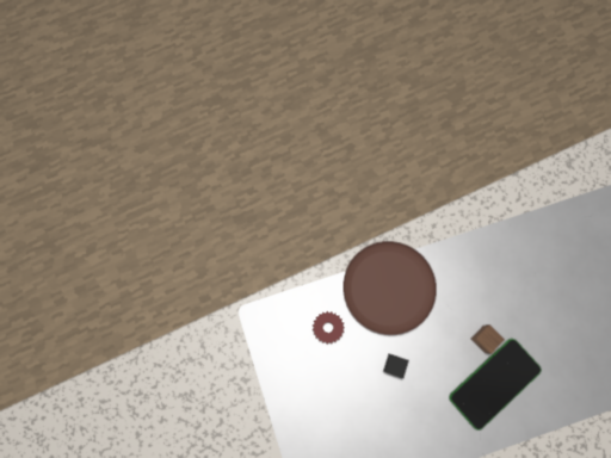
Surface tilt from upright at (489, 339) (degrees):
89°
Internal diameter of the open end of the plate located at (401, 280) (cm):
14.5 cm
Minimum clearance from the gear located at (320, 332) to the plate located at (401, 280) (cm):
1.4 cm
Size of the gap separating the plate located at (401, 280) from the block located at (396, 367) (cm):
2.7 cm
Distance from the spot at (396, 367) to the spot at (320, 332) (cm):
12.5 cm
